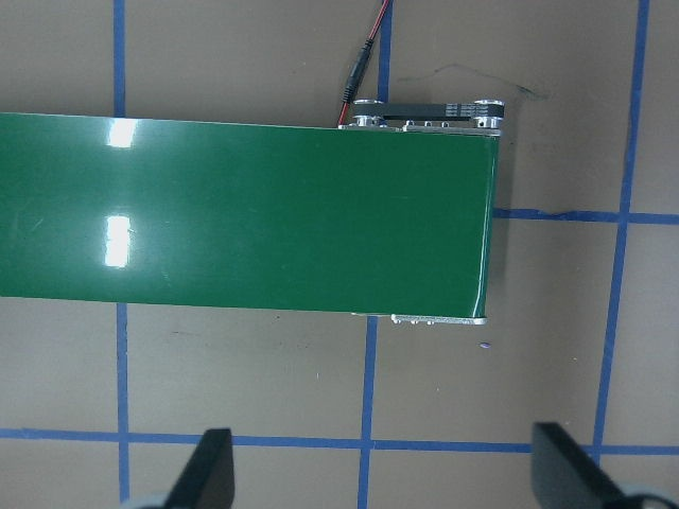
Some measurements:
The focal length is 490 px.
<question>Report the depth value at the surface at x=318, y=232. Measure in m.</question>
<answer>In this image, the depth of the surface at x=318, y=232 is roughly 0.401 metres.</answer>
<question>Tell me how far into the scene the surface at x=49, y=138 sits, measured from the camera. Measure in m.</question>
<answer>The depth of the surface at x=49, y=138 is 0.388 metres.</answer>
<question>I'm wondering how far the surface at x=586, y=303 is from the surface at x=194, y=209. Measure in m.</question>
<answer>Taking depth into account, the surface at x=194, y=209 and the surface at x=586, y=303 are 0.380 metres apart.</answer>
<question>I want to know how far the surface at x=504, y=55 is from the camera. Measure in m.</question>
<answer>From where the picture was taken, the surface at x=504, y=55 is about 0.451 metres away.</answer>
<question>Of the two, the surface at x=586, y=303 and the surface at x=194, y=209, which one is farther back?</question>
<answer>Between the surface at x=586, y=303 and the surface at x=194, y=209, the object deeper in the scene is the surface at x=586, y=303.</answer>
<question>Tell me how far into the scene the surface at x=585, y=157 sits, measured from the camera. Measure in m.</question>
<answer>The estimated depth of the surface at x=585, y=157 from the camera is 0.465 metres.</answer>
